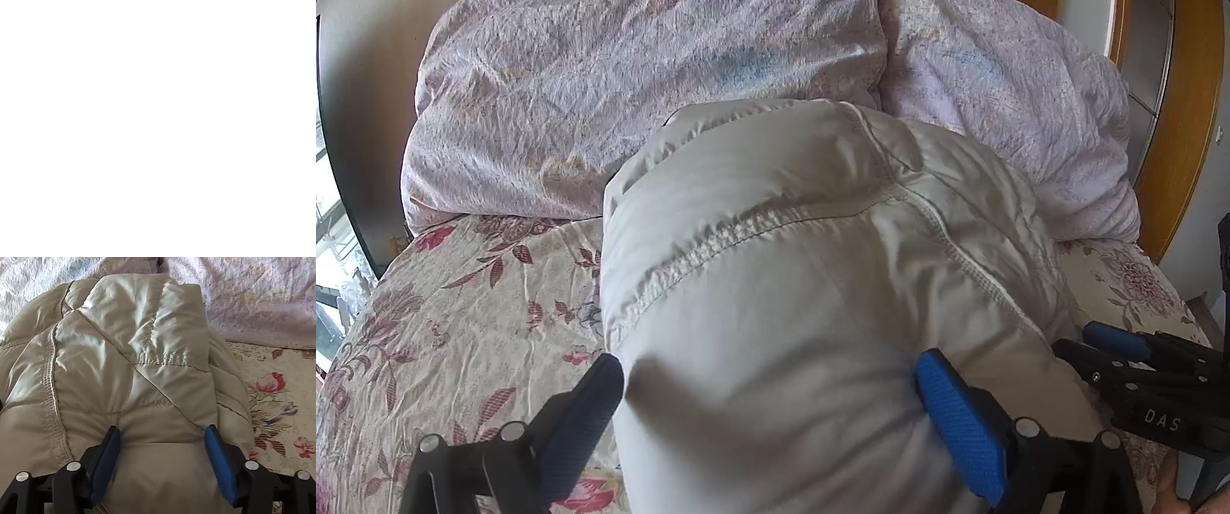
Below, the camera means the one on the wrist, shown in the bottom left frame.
Operator: Give me the depth of the point at 94,404. In inches, please. Roughly is fine.
Robot: About 5in.
Operator: From where this photo was taken, how far away is the point at 163,309 in inches? Roughly is fine.
Robot: About 5in.
Operator: the depth at the point at 306,462 in inches? Roughly is fine.
Robot: About 5in.
Operator: What's the 3D distance the point at 306,462 to the point at 163,309 in inches? Roughly is fine.
Robot: About 7in.
Operator: In this image, which is closer: the point at 71,437 or the point at 38,480?
Robot: The point at 38,480.
